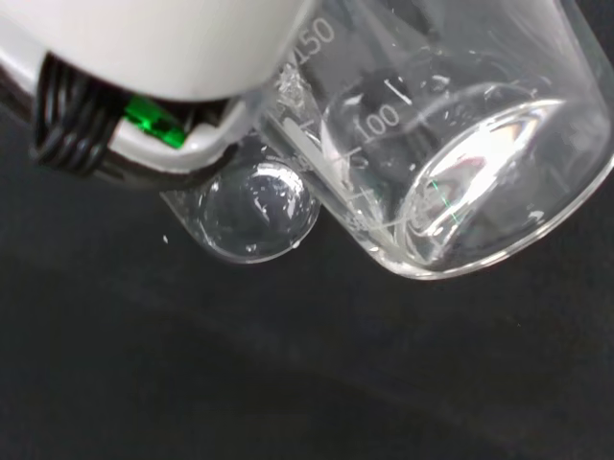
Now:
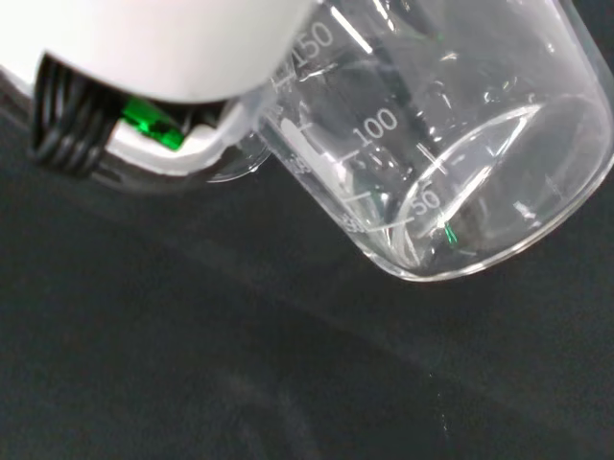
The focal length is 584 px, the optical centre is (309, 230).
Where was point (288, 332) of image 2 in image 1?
[337, 420]
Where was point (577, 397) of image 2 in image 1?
out of view
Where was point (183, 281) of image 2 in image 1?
[223, 373]
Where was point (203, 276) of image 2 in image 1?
[244, 366]
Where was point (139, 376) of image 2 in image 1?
out of view
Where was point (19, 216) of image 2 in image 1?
[65, 323]
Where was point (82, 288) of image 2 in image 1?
[123, 391]
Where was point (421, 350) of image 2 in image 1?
[491, 430]
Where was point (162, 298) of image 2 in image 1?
[203, 394]
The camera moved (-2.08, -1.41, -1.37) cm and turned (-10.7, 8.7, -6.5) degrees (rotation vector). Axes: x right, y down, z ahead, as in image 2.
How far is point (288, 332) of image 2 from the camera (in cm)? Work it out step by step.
In image 1: (337, 420)
Lens distortion: small
With the camera's turn undone = (337, 420) rotated by (10.7, -8.7, 6.5) degrees = (234, 303)
Parallax in x = 234 - 288 = -54 px
Pixels from centre = 234 - 309 = -75 px
Depth = (focal length * move right - pixels from centre * move ahead) / parallax = (584 * (-2.08) - (-75) * (-1.37)) / (-54) = (-1214.72 - 102.75) / (-54) = -1317.47 / (-54) = 24.4 cm
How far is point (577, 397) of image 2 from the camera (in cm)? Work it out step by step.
In image 1: out of view, so can't triangulate
Estimated depth: about 23.9 cm
